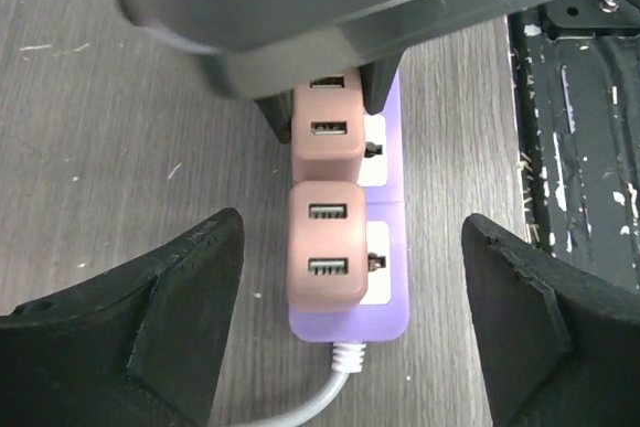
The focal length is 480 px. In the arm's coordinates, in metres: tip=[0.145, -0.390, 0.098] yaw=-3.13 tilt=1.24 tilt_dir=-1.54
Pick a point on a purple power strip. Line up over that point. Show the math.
Purple power strip: pixel (374, 322)
Going straight down, the gripper lands at: (352, 225)
Gap right in the image ≈ 0.007 m
Gap up in the image ≈ -0.027 m
Image right, in the arm's axes = (cos(yaw), sin(yaw)) = (cos(-3.13), sin(-3.13)) = (-1.000, -0.012)
Image up, in the arm's axes = (-sin(yaw), cos(yaw)) = (0.012, -1.000)
Move = gap right × image right + gap up × image up = 0.007 × (-1.000, -0.012) + (-0.027) × (0.012, -1.000) = (-0.007, 0.027) m
New position = tip + move = (0.145, -0.390) + (-0.007, 0.027) = (0.138, -0.363) m
Length of the move = √((-0.007)² + 0.027²) = 0.028 m
Already lined up (within 0.02 m)? 0.028 ≥ 0.02, so no
